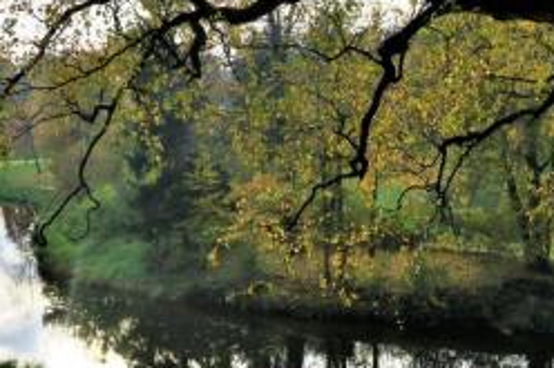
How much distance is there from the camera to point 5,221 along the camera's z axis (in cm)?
7831

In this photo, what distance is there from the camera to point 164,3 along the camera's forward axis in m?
11.4

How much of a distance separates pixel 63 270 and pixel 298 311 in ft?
63.4

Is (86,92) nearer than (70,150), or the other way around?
(86,92)

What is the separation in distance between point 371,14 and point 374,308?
16.8m

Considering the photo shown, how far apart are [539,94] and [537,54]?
3446 millimetres

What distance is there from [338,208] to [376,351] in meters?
6.81

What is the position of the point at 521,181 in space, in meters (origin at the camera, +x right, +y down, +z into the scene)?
(10.38, -0.13, 36.41)

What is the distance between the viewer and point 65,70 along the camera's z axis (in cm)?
1101

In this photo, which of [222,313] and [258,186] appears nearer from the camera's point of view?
[258,186]

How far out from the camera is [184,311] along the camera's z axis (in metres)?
43.8

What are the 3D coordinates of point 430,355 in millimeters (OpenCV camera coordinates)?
(6248, 6974, 35573)

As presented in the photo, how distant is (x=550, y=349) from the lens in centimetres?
3576

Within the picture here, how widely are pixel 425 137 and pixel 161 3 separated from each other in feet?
19.2

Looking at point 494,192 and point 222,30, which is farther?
point 494,192

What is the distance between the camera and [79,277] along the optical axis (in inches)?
2043

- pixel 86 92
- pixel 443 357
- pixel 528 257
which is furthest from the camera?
pixel 528 257

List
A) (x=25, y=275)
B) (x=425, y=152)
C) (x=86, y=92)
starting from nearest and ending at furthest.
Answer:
(x=86, y=92) < (x=425, y=152) < (x=25, y=275)

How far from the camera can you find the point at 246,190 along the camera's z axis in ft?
118

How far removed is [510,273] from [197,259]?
668 inches

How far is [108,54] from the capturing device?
1117 centimetres

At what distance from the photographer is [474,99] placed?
1301cm

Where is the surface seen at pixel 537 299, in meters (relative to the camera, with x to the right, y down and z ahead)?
(11.68, 5.17, 38.93)
